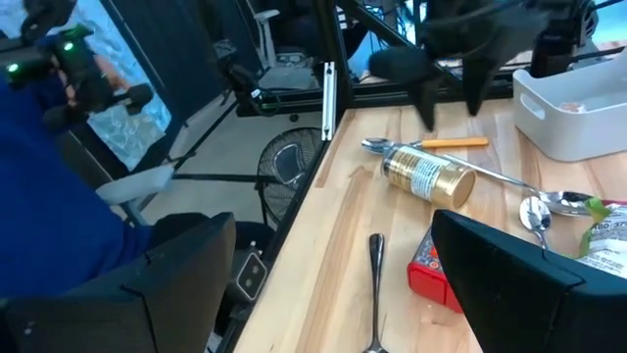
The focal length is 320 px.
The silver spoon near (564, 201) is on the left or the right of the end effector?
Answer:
right
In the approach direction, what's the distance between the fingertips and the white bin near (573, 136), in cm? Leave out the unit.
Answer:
28.2
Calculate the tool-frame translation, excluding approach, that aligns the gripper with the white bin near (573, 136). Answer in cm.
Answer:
right by 31.0 / down by 3.7
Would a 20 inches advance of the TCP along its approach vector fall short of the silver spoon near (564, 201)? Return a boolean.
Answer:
False
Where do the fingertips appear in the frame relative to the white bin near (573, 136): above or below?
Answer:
Below
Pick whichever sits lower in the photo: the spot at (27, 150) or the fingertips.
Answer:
The fingertips
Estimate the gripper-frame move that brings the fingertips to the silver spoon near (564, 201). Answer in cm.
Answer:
right by 27.2 / down by 9.7 / forward by 22.3
